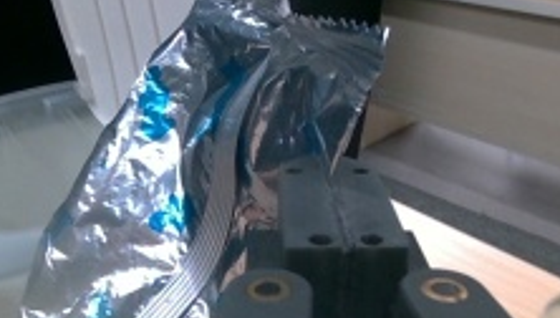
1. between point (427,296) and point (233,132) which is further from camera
point (233,132)
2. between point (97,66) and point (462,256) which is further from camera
point (462,256)
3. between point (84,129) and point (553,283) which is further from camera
point (553,283)
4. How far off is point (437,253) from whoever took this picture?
approximately 624 mm
